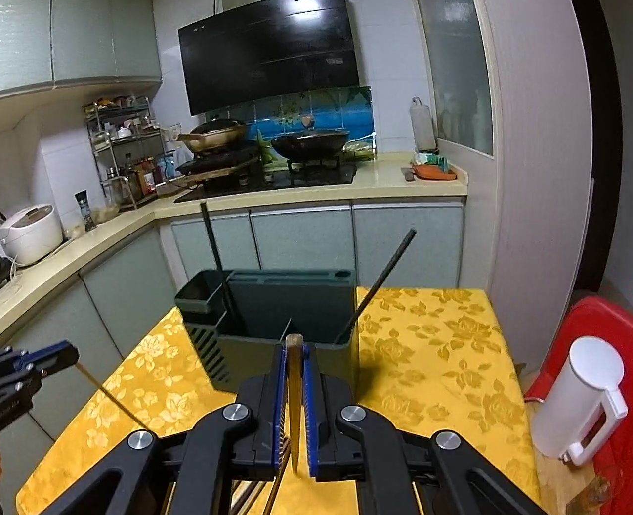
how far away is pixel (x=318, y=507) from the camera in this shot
around 9.2 in
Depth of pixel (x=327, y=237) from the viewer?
around 41.7 in
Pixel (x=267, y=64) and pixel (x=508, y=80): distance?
around 41.9 in
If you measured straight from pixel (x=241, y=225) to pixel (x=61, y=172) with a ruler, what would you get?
around 35.7 in
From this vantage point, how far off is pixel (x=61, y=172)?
around 38.0 in
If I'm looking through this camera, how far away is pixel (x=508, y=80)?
around 20.0 in
